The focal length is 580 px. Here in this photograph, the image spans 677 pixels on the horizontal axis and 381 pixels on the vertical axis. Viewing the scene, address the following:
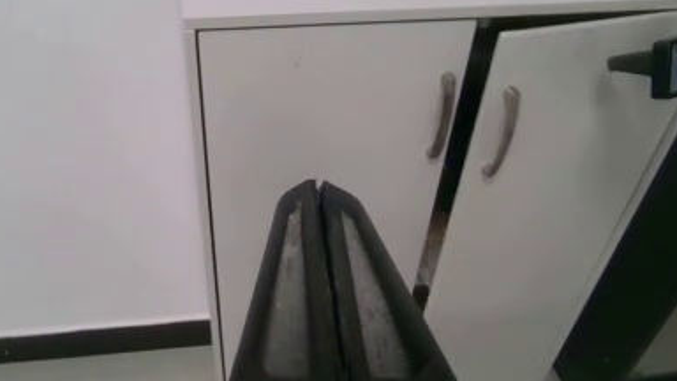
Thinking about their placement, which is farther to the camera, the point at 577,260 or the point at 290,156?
the point at 577,260

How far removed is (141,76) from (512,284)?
539 millimetres

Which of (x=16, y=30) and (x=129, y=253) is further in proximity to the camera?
(x=129, y=253)

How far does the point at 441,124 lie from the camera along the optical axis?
0.551 metres

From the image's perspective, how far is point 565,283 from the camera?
2.495ft

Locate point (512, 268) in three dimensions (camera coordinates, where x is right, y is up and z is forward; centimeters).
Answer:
(20.7, -9.5, 72.0)

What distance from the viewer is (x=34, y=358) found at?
989mm

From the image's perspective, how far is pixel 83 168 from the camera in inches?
31.34

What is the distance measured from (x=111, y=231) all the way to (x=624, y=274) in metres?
0.787

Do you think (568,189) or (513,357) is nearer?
(568,189)

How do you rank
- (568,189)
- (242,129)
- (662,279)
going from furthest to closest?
(662,279), (568,189), (242,129)

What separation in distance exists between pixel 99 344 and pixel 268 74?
2.474 feet

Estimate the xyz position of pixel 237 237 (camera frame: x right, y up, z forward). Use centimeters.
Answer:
(-10.3, -4.7, 57.4)

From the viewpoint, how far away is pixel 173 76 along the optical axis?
29.20 inches

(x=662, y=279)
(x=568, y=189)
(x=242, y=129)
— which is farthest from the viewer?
(x=662, y=279)

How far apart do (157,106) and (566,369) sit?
83.9cm

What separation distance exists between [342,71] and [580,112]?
0.250m

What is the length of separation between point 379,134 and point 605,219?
32.0 centimetres

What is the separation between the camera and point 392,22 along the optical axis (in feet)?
1.586

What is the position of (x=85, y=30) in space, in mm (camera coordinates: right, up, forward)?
(-310, 196, 689)

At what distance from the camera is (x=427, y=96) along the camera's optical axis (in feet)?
1.757

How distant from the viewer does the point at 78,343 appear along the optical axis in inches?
39.07

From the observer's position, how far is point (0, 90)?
0.704 metres
